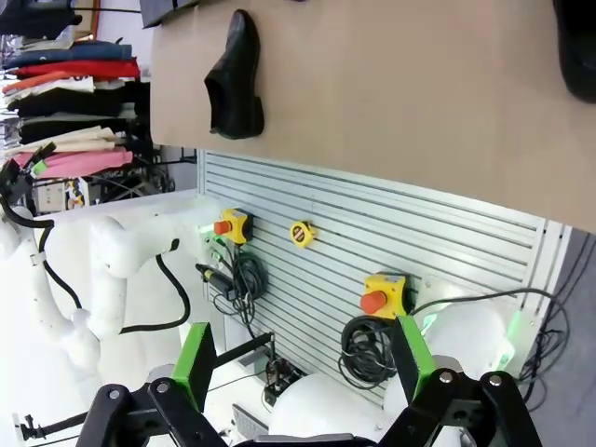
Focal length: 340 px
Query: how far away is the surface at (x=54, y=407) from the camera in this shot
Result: ~1.58 m
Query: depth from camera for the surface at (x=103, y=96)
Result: ~1.53 m
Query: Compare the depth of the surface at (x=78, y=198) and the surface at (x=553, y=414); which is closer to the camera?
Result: the surface at (x=553, y=414)
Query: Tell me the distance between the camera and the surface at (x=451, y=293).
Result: ~0.57 m
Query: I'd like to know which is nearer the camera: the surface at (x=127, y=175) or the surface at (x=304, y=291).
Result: the surface at (x=304, y=291)
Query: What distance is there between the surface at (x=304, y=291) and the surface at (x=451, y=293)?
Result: ~0.39 m
